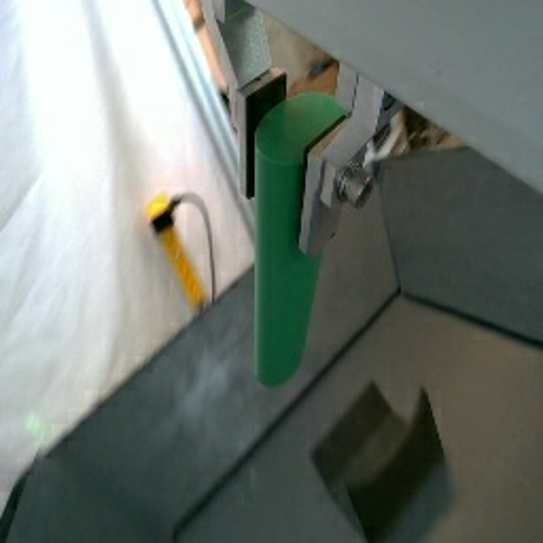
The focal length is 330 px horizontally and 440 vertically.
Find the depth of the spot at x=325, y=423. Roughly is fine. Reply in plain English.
The range from the camera to the spot at x=325, y=423 is 51 centimeters.
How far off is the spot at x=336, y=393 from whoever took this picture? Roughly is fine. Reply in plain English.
The spot at x=336, y=393 lies at roughly 54 centimeters from the camera.
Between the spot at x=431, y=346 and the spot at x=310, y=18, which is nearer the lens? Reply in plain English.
Of the spot at x=310, y=18 and the spot at x=431, y=346, the camera is closer to the spot at x=310, y=18.
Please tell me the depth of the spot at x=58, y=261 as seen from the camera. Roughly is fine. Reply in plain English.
The depth of the spot at x=58, y=261 is 60 centimeters.
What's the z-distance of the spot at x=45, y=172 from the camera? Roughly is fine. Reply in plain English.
The spot at x=45, y=172 sits 58 centimeters from the camera.
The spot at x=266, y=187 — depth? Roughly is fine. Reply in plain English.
The camera's distance to the spot at x=266, y=187 comes out to 13 centimeters.
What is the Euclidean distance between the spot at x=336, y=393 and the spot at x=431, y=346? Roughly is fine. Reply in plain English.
The spot at x=336, y=393 and the spot at x=431, y=346 sit about 16 centimeters from each other.
